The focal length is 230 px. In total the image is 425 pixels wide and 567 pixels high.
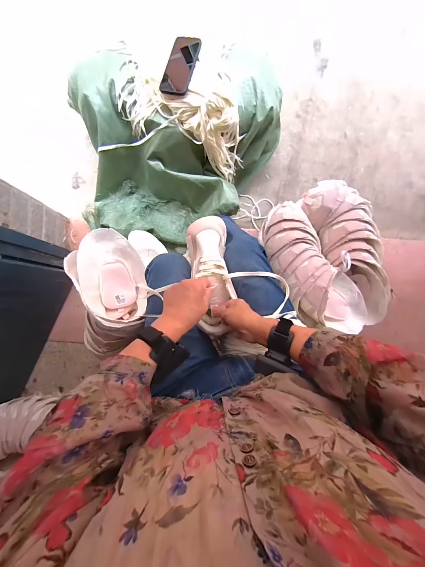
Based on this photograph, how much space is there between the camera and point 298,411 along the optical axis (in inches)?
9.35

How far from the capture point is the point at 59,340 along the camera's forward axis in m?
0.91

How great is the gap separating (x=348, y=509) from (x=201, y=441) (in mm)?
123

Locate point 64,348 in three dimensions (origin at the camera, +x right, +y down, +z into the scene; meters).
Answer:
(-0.575, 0.253, 0.884)

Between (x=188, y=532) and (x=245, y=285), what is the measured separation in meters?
0.38

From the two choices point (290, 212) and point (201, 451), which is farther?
point (290, 212)

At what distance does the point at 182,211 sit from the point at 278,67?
2.816ft

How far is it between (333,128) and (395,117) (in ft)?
0.95

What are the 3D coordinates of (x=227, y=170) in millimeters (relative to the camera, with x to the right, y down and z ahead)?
(57, -418, 839)

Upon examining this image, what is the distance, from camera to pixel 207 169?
83.2 cm

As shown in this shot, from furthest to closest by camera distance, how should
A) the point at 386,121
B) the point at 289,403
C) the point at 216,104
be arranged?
the point at 386,121
the point at 216,104
the point at 289,403

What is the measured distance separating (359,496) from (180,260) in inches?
16.92

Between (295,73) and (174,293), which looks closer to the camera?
(174,293)

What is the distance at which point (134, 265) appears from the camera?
57.3cm

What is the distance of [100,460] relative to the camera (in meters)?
0.23

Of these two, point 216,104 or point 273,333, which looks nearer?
point 273,333

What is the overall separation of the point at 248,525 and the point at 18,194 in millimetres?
916

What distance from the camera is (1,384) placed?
70.5 centimetres

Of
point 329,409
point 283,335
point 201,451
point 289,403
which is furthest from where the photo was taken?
point 283,335

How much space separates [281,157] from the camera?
1.00 metres

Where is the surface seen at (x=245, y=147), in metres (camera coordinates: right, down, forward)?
(0.115, -0.476, 0.795)

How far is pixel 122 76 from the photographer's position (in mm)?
679

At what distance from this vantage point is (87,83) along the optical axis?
0.69 metres
